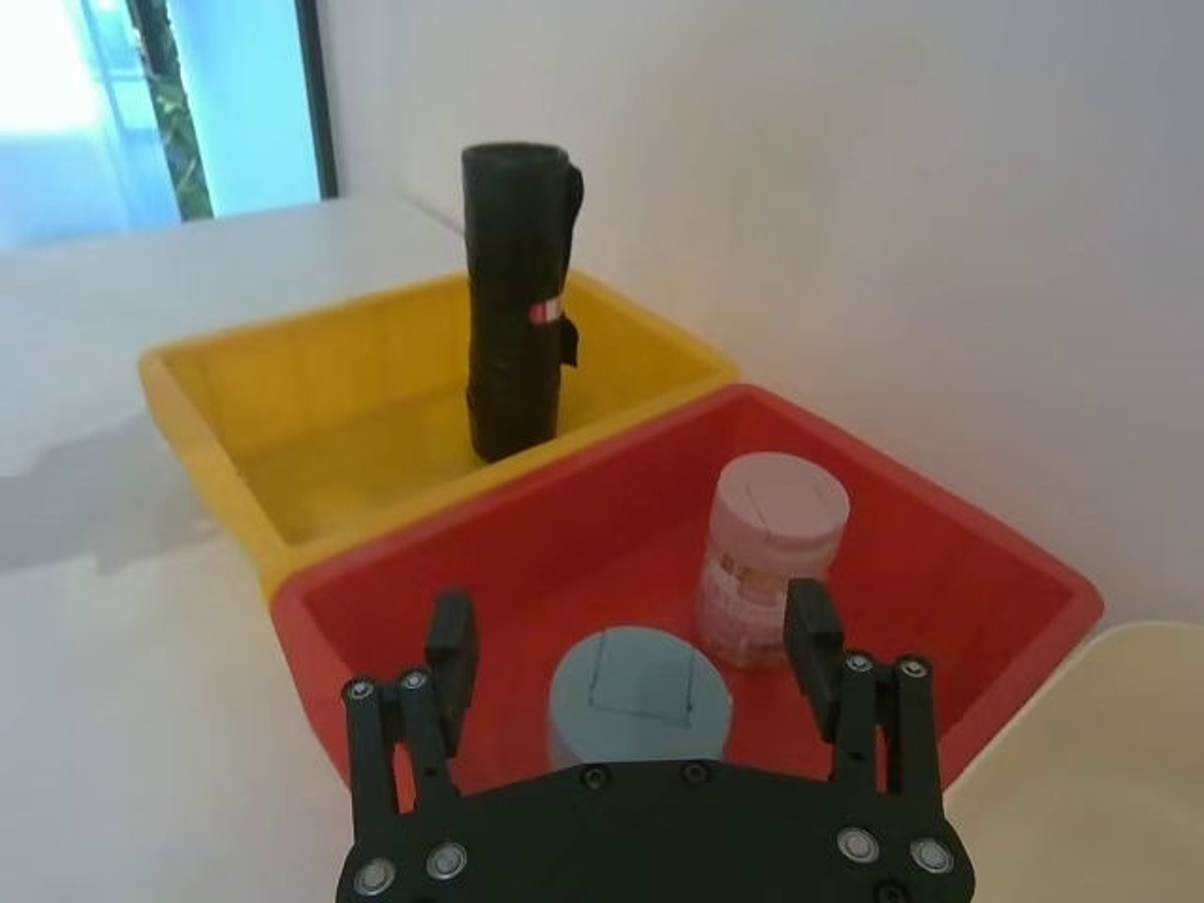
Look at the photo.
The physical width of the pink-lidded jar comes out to 4.3 cm.
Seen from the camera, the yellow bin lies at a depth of 41.9 cm.
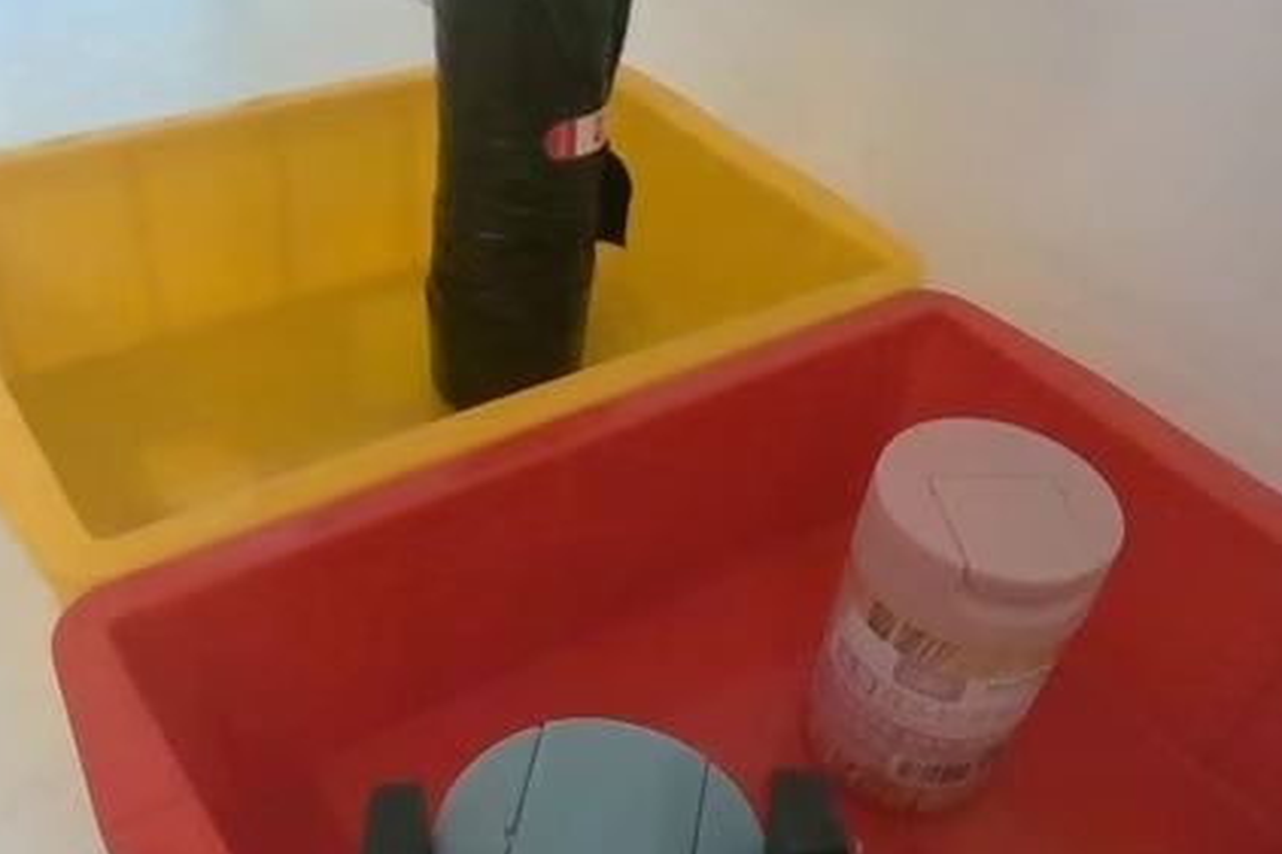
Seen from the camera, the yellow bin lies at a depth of 38.9 cm.
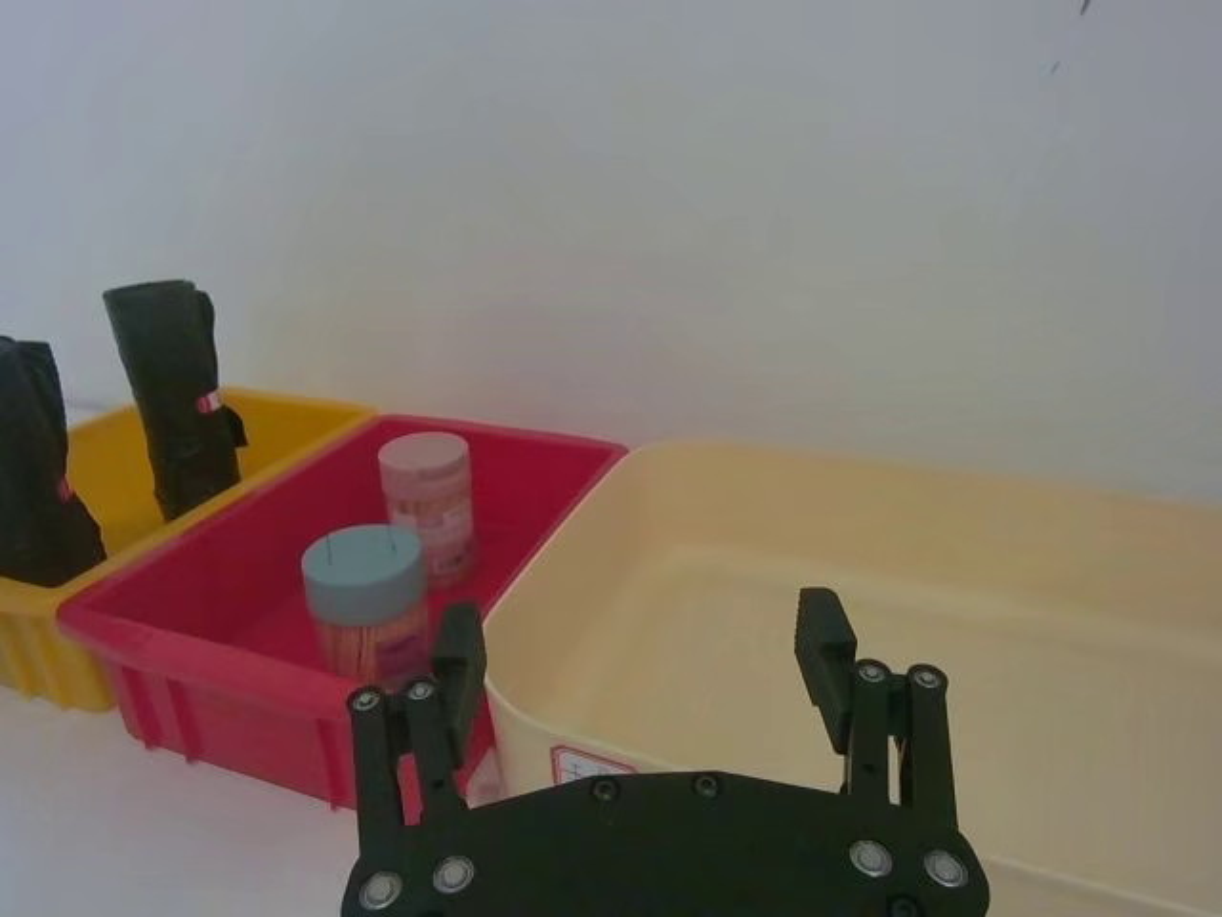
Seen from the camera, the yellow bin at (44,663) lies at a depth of 33.9 cm.
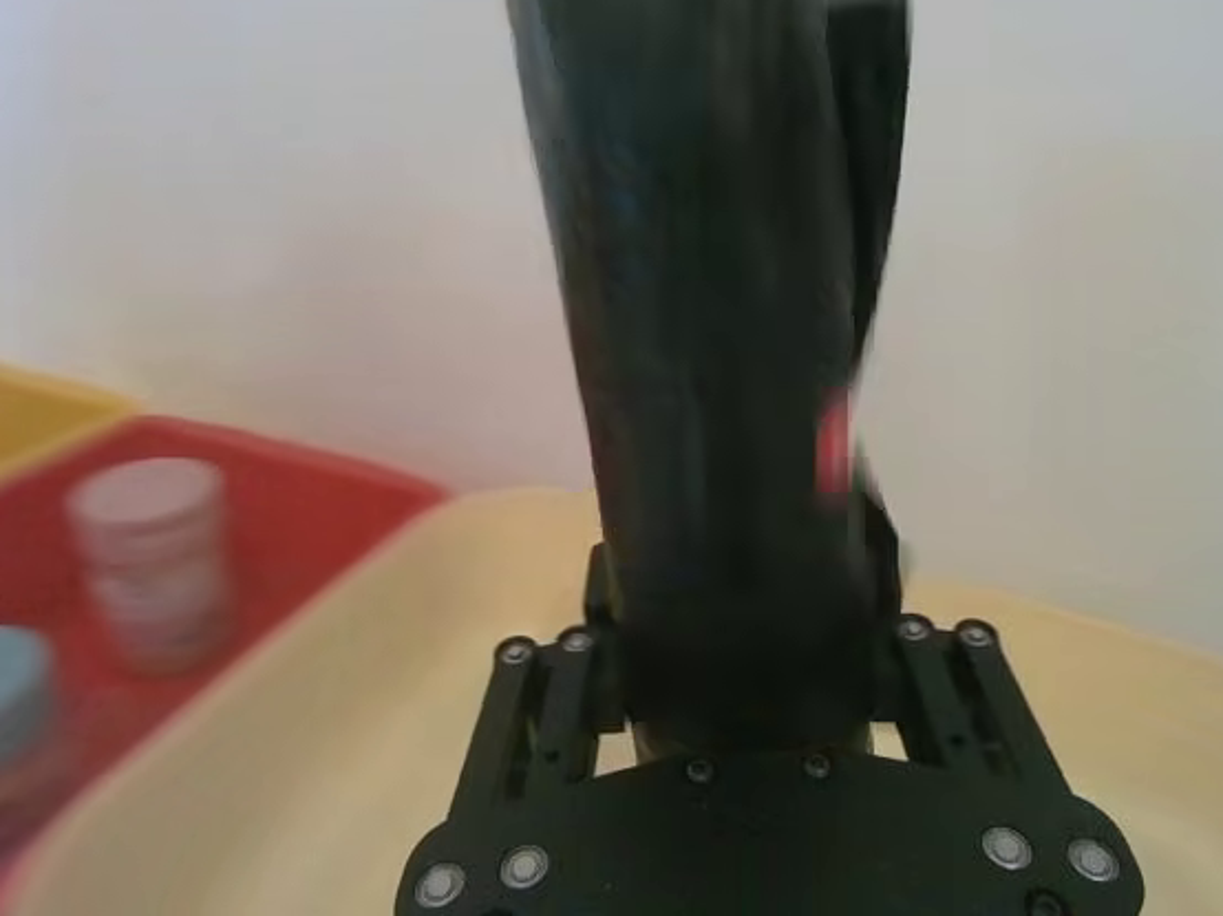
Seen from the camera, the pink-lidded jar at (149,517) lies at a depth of 32.8 cm.
